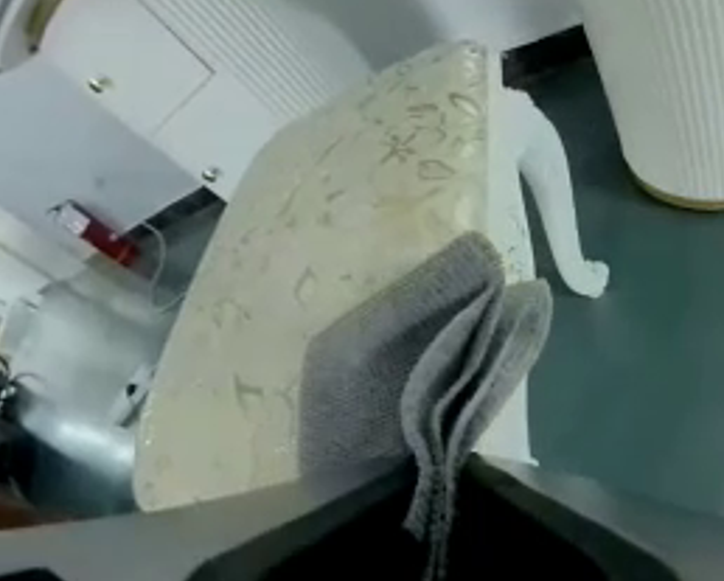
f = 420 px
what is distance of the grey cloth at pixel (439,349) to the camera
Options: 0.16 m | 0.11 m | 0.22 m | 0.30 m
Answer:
0.11 m
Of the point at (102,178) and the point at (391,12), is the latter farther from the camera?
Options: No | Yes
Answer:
No
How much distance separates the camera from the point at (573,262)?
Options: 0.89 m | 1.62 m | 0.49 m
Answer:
0.49 m
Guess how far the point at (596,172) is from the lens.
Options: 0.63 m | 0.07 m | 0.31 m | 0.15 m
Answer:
0.63 m
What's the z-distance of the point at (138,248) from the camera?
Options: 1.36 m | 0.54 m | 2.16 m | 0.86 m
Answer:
2.16 m
